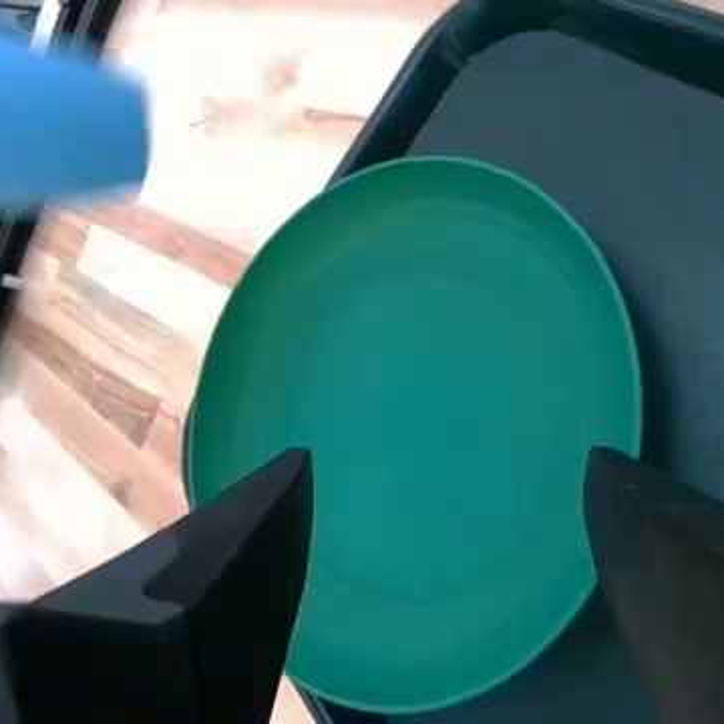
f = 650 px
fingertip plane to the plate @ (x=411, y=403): 20.0 cm
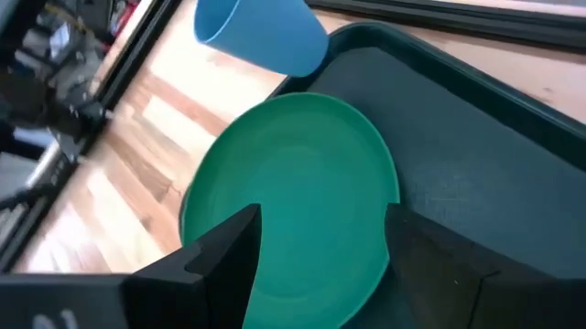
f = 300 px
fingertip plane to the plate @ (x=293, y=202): 18.9 cm
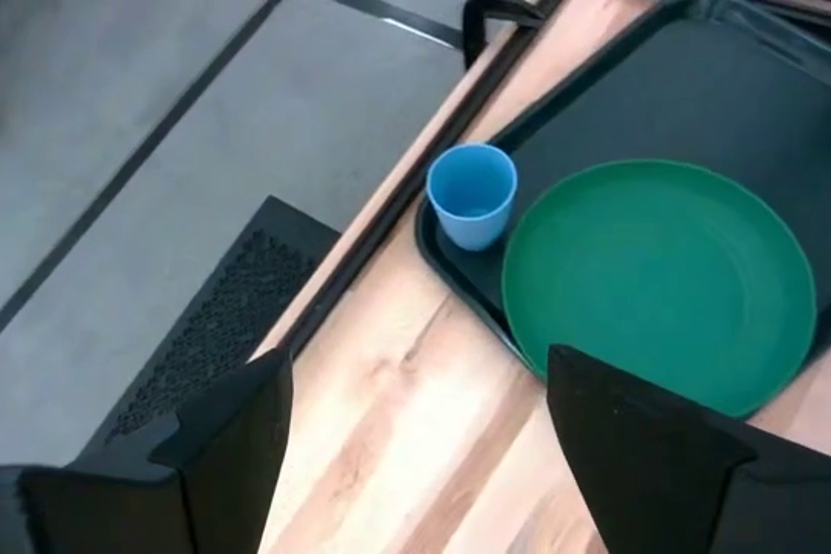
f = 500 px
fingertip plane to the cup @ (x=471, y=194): 41.5 cm
